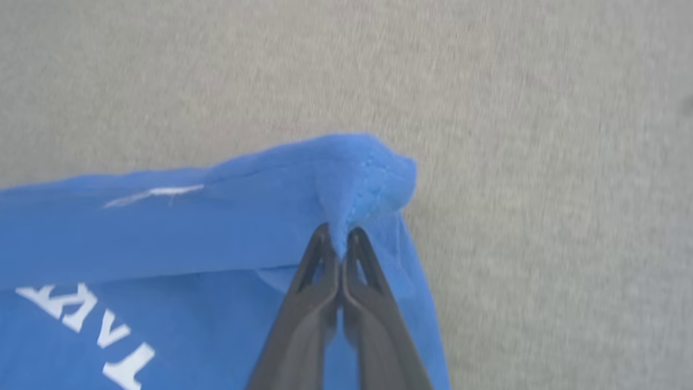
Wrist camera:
Depth order question: does pixel (x=340, y=34) come after pixel (x=112, y=368) going away from the camera?
Answer: yep
What's the depth of pixel (x=658, y=35) in this frame?
Answer: Its depth is about 0.207 m.
Camera-to-pixel (x=190, y=118) range?
Answer: 0.225 m.
Which has the lower depth value, pixel (x=458, y=118) or pixel (x=134, y=92)?
Answer: Closer: pixel (x=458, y=118)
Depth to pixel (x=328, y=62), please.
Answer: Roughly 0.224 m from the viewpoint.
